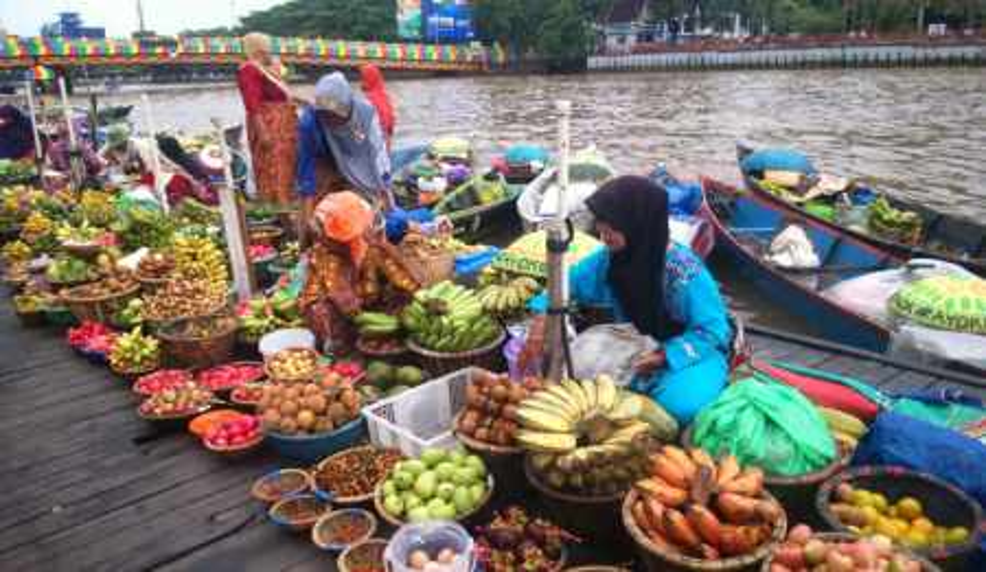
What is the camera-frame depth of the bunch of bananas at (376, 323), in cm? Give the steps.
Edge pixels: (357, 324), (402, 325)
True span parallel to the image plane ≈ 26.9 cm
Apparent span = sqrt((402 - 357)^2 + (325 - 324)^2) = 45 px
Focal length ≈ 650 px
Distance = focal length * true span / apparent span = 650 * 26.9 / 45 = 388.6 cm
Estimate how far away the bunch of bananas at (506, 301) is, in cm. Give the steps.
Edge pixels: (478, 293), (542, 293)
True span parallel to the image plane ≈ 39.6 cm
Apparent span = 542 - 478 = 64 px
Distance = focal length * true span / apparent span = 650 * 39.6 / 64 = 402.2 cm
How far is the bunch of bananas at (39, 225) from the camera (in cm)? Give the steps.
Edge pixels: (23, 224), (54, 224)
True span parallel to the image plane ≈ 34.1 cm
Apparent span = 54 - 23 = 31 px
Distance = focal length * true span / apparent span = 650 * 34.1 / 31 = 715.0 cm
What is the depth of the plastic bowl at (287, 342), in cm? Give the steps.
Edge pixels: (258, 350), (315, 336)
True span parallel to the image plane ≈ 38.8 cm
Apparent span = sqrt((315 - 258)^2 + (350 - 336)^2) = 59 px
Distance = focal length * true span / apparent span = 650 * 38.8 / 59 = 427.5 cm
